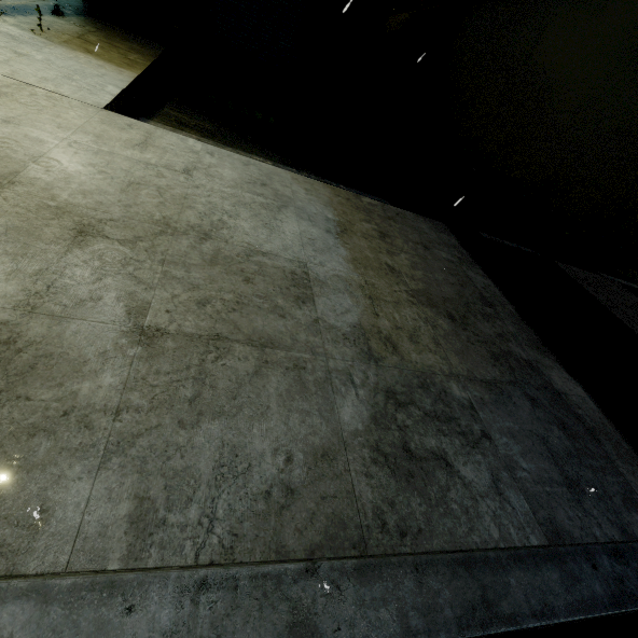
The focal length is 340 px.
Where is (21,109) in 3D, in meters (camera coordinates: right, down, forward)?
(-3.15, -2.22, 3.57)

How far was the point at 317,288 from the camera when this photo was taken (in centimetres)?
319

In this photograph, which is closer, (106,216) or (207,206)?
(106,216)

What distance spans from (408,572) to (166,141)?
501 cm

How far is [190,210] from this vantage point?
3.35 m

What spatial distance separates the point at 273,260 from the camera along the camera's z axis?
326 cm

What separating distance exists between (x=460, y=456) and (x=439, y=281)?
2473 millimetres

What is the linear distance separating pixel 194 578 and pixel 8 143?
3851 mm

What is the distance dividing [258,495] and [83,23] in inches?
408

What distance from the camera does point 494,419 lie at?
2.77 meters

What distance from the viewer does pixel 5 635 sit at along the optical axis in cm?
106

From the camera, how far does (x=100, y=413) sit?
1.67 meters

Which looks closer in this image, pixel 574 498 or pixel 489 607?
pixel 489 607

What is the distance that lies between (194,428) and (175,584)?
0.67 metres

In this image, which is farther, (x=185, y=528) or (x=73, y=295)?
(x=73, y=295)

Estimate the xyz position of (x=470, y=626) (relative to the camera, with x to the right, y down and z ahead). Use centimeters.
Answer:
(69, 140, 159)

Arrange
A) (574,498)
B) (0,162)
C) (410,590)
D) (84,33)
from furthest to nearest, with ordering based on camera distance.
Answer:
(84,33), (0,162), (574,498), (410,590)

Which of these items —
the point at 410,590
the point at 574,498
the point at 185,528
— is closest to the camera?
the point at 185,528

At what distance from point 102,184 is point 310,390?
2707mm

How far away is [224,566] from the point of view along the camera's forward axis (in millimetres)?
1412

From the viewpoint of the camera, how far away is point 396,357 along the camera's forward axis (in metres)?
2.88

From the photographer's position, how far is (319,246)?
3.83m

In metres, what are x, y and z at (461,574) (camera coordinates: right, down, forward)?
(0.71, 1.28, 1.75)
